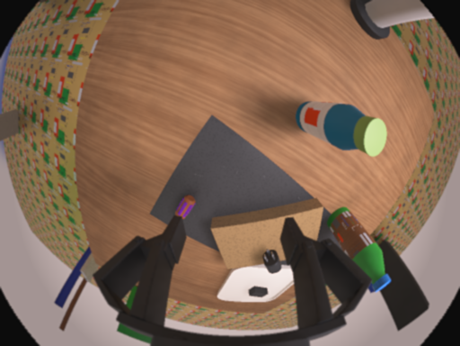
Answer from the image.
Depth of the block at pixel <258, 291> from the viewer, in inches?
Close to 14.0 in.
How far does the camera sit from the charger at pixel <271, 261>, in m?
0.235 m from the camera.
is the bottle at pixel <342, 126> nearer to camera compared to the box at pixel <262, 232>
Yep.
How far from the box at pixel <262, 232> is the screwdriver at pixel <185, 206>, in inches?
They're about 5.0 in apart.
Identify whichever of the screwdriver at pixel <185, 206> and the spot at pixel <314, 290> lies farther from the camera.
The screwdriver at pixel <185, 206> lies farther out.
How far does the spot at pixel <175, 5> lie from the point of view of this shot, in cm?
Depth: 12.4 cm.
